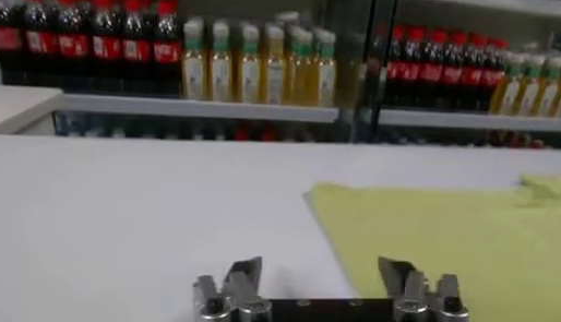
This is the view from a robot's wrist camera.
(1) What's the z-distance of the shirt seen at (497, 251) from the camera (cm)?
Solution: about 30.6 centimetres
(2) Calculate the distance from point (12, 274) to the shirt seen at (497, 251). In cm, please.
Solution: about 37.6 centimetres
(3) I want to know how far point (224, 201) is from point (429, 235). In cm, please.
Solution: about 19.7 centimetres
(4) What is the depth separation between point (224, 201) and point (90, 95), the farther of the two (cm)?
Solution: about 58.2 centimetres
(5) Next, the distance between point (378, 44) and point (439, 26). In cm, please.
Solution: about 58.9 centimetres
